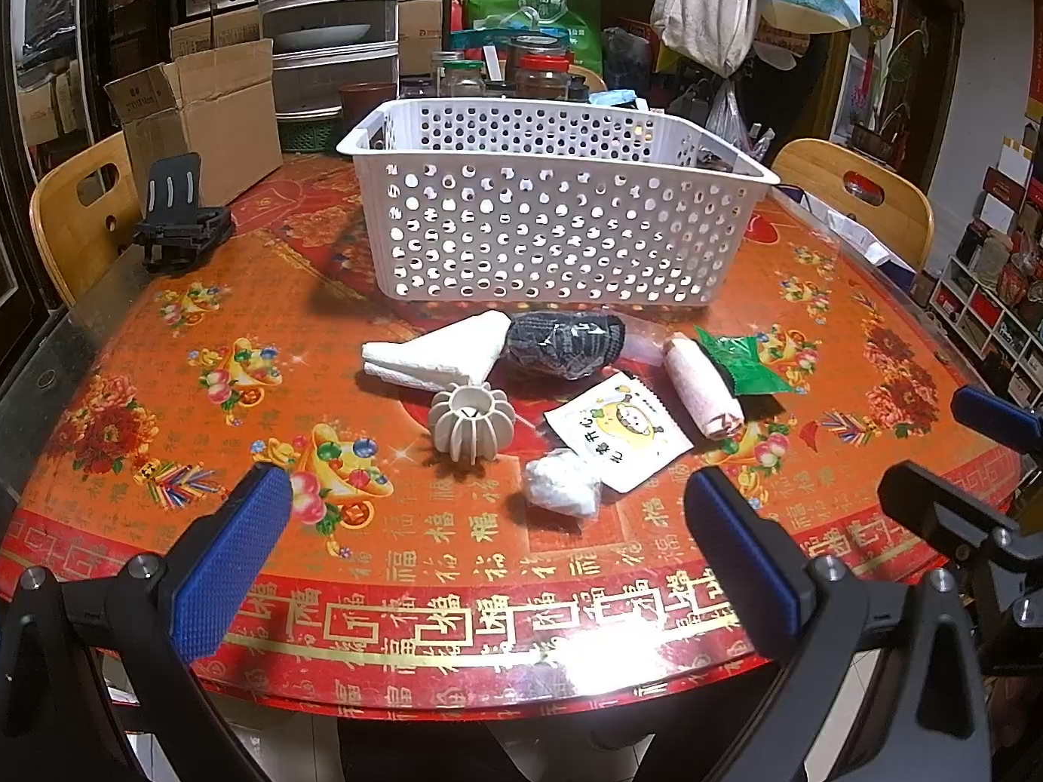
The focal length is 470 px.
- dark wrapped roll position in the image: 564,343
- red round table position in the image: 425,594
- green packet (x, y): 747,360
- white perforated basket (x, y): 554,218
